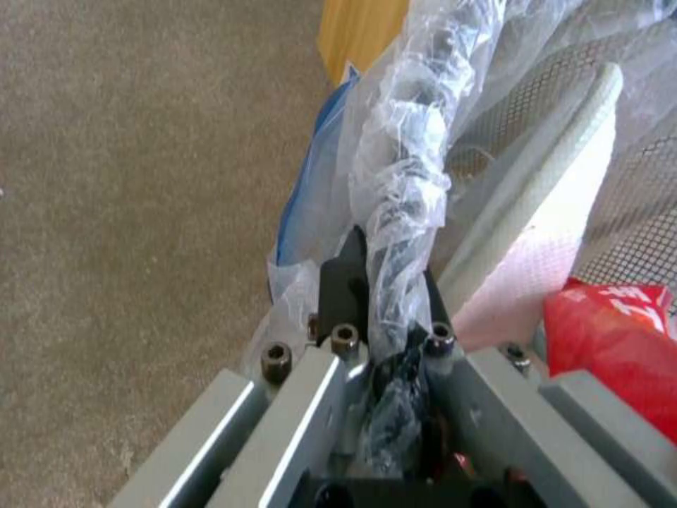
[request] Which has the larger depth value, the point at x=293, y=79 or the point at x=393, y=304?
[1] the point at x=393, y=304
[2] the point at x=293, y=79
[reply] 2
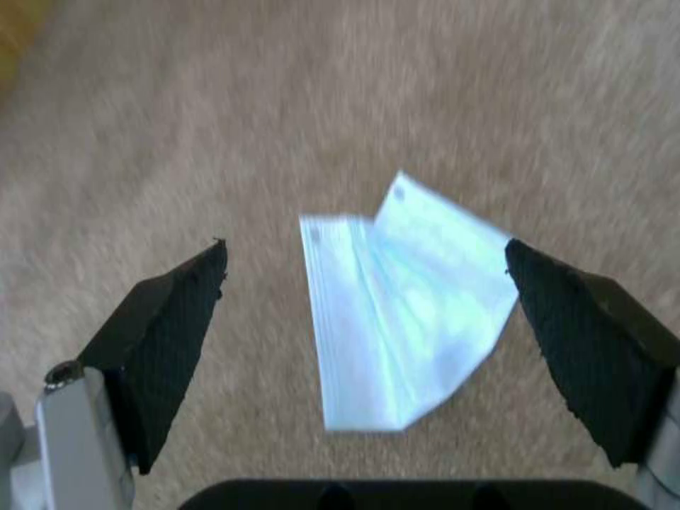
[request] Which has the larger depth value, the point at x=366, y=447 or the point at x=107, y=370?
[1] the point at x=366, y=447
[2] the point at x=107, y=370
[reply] 1
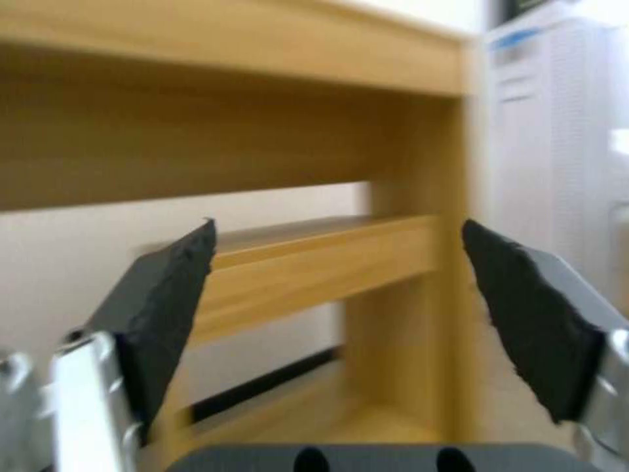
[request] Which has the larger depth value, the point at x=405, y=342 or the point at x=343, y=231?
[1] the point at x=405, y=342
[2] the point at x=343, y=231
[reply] 1
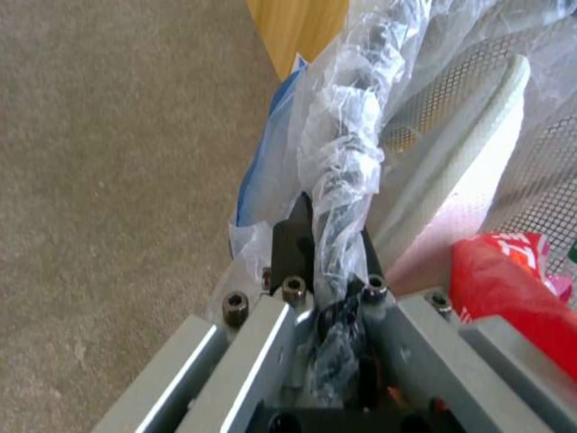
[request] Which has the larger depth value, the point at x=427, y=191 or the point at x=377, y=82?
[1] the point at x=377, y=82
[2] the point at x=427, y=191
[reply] 2
